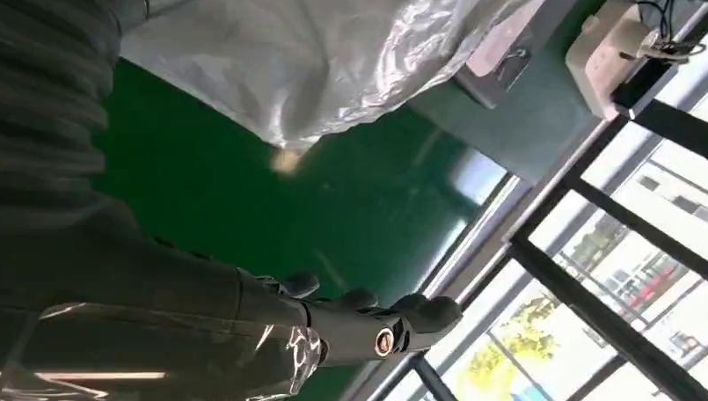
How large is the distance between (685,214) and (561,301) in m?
0.824

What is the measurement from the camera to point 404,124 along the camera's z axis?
17.77 inches

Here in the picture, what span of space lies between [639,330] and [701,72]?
1.473 meters

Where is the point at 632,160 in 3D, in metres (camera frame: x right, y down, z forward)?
(1.650, -0.237, 2.199)

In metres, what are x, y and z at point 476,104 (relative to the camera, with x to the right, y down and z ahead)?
(0.140, -0.110, 0.431)

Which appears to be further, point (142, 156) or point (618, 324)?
point (618, 324)

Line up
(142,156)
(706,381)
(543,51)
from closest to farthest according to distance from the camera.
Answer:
1. (142,156)
2. (543,51)
3. (706,381)

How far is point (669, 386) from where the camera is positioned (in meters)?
1.964

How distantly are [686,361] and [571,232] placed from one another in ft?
2.847

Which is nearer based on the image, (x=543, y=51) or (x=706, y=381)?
(x=543, y=51)

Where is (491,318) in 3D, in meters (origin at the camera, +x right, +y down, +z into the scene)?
(0.959, 0.828, 2.636)

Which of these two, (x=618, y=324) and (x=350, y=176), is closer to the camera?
(x=350, y=176)

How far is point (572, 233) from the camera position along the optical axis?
238.2 cm

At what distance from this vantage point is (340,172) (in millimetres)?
445

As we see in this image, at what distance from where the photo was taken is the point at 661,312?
207.5 cm

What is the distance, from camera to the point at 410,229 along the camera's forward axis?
61.9cm

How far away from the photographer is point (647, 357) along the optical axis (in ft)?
6.695

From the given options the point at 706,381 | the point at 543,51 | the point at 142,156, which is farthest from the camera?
the point at 706,381

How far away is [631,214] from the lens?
2193 mm

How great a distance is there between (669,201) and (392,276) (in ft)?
7.316

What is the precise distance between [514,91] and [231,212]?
0.354 metres

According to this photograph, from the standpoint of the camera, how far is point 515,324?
8.311ft

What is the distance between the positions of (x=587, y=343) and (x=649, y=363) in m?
0.308
